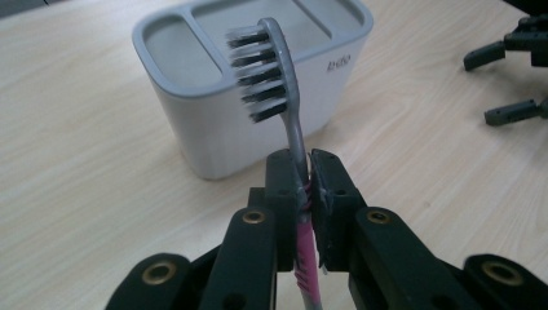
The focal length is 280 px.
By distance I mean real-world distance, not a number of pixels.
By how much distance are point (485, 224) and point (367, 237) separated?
9.84 inches

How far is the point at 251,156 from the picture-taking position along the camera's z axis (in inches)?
9.26

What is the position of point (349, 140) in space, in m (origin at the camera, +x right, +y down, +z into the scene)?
(0.074, -0.015, 0.277)

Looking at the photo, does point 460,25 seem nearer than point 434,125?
No

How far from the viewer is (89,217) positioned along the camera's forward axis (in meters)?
0.22

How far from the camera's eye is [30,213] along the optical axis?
0.702 ft

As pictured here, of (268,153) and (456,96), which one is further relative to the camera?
(456,96)

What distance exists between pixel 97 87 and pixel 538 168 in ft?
1.49

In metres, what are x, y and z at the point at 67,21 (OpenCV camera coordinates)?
(-0.241, -0.157, 0.325)

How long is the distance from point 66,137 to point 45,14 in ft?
0.61

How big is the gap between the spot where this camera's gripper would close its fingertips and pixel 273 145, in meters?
0.13

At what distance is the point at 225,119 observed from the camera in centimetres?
17.1

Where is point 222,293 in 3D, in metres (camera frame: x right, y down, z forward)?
(-0.009, 0.025, 0.050)

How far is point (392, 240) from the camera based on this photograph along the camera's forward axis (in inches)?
2.49

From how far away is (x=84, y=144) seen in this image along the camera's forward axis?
0.25m

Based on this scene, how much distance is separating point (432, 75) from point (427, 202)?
17.1 centimetres

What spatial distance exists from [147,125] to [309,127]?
0.495 ft

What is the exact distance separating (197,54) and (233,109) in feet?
0.20

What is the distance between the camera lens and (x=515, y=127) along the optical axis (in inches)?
12.13

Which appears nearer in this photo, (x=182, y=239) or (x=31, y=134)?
(x=182, y=239)

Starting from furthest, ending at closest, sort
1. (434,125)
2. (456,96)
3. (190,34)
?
(456,96)
(434,125)
(190,34)

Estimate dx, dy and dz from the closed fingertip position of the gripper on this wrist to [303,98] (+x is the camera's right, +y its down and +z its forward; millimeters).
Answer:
(11, -48, 90)

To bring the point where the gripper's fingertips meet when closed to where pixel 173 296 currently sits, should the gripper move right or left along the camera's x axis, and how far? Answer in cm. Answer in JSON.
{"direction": "left", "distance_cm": 2.8}

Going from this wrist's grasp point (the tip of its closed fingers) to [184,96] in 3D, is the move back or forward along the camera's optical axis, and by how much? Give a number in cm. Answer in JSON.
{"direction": "forward", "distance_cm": 2.8}

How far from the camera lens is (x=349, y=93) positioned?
0.31 metres

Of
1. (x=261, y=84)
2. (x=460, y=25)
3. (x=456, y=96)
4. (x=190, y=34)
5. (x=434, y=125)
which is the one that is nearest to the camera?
(x=261, y=84)

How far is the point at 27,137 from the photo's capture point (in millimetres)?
246
